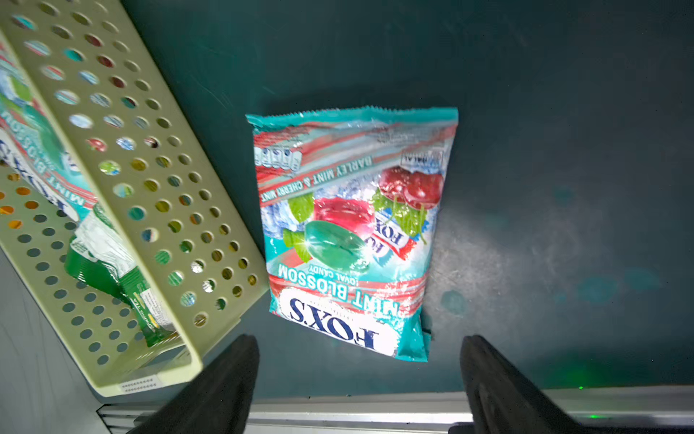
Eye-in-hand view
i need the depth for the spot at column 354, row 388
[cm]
about 22.1 cm
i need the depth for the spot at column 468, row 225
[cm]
about 14.7 cm
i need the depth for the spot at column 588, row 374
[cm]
about 14.3 cm
